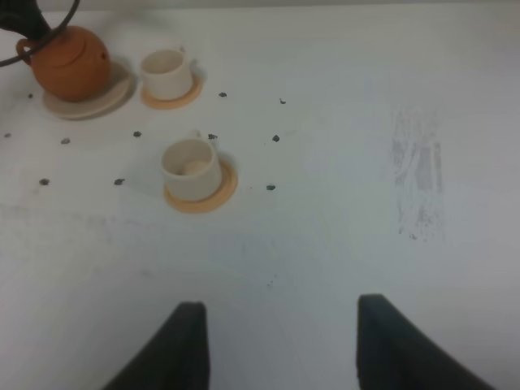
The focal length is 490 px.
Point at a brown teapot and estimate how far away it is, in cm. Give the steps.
Location: (71, 68)
Endpoints: (44, 89), (103, 44)
Apparent size = sqrt((103 - 44)^2 + (89 - 44)^2) = 74 px
Actual size ≈ 8.2 cm
Distance = focal length * actual size / apparent size = 490 * 8.2 / 74 = 54.3 cm
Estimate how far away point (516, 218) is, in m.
0.425
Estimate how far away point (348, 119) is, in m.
0.533
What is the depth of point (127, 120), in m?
0.573
